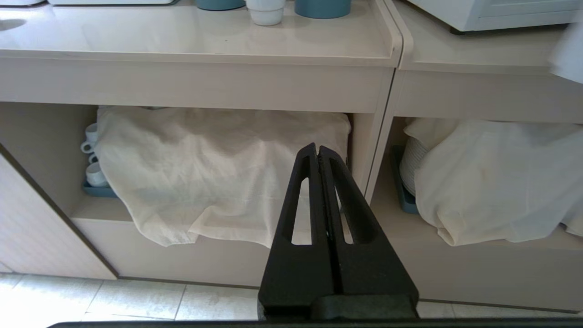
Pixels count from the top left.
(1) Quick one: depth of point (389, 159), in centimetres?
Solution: The depth is 98.6 cm.
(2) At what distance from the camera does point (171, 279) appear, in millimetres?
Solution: The camera is 1059 mm from point (171, 279).
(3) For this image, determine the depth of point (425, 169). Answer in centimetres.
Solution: Close to 71.8 cm.
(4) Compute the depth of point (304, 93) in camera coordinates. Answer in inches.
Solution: About 19.7 in from the camera.
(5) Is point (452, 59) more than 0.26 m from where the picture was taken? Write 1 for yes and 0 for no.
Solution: 1
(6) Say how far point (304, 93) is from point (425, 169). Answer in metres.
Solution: They're about 0.396 m apart.
